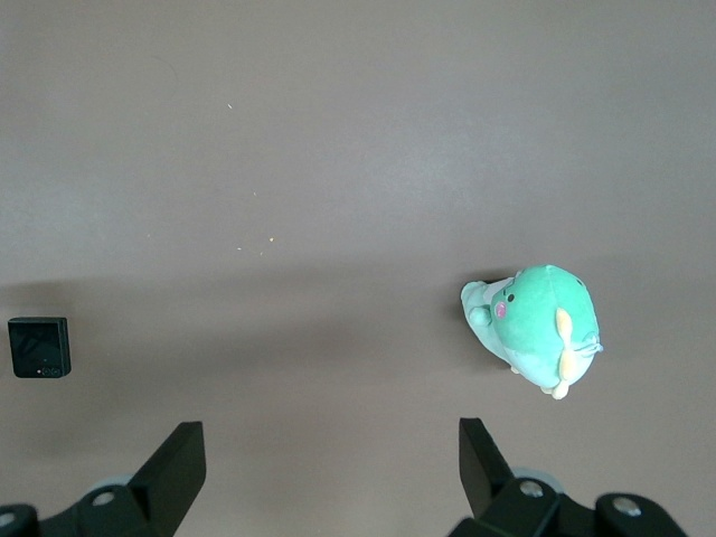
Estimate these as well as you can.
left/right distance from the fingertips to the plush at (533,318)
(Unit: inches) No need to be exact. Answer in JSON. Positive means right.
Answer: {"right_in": 7}
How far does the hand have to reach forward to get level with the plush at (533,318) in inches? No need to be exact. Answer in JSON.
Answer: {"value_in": 9}
